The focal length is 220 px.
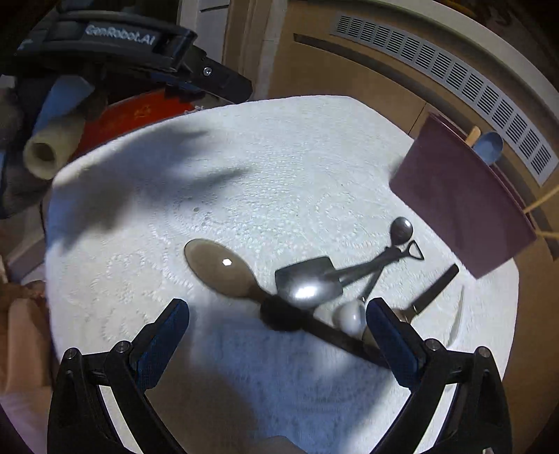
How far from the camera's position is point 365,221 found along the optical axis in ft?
0.618

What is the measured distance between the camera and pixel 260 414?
0.093m

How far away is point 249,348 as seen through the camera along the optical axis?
0.377 ft

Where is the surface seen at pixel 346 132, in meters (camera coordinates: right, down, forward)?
(0.101, -0.156, 0.284)

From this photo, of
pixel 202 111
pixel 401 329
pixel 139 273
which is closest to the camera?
pixel 401 329

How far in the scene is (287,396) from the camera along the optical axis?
10.2 centimetres

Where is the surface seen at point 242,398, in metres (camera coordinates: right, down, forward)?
(-0.020, 0.093, 0.097)

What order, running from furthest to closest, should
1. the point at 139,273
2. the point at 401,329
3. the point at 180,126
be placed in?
the point at 180,126
the point at 139,273
the point at 401,329

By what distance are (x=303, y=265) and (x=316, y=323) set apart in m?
0.041

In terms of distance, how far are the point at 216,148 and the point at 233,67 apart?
563 millimetres

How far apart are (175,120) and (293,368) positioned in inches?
11.83

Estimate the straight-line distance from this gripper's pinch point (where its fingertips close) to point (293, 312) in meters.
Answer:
0.014

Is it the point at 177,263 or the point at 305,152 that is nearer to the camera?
the point at 177,263

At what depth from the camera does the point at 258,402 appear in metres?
0.097

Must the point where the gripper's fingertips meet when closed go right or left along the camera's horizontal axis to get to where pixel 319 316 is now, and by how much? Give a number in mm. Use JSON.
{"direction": "right", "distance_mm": 26}

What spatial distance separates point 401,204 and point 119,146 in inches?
13.42

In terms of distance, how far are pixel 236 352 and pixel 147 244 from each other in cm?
9.8

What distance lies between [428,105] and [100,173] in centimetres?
55.1

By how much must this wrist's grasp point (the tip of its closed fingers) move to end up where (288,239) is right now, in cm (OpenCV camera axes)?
(0.7, -3.4, 3.2)

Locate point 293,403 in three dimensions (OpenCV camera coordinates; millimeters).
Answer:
(9, 99, 99)

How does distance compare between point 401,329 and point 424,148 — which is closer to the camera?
point 401,329

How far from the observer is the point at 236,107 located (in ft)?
0.890

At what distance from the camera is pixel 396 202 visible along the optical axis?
0.216 meters

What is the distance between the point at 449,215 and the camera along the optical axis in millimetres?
180

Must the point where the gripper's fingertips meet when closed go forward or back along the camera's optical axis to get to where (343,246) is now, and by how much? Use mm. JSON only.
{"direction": "forward", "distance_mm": 39}

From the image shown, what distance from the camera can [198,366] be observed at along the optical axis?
0.336ft

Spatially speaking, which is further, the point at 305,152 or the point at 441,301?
the point at 305,152
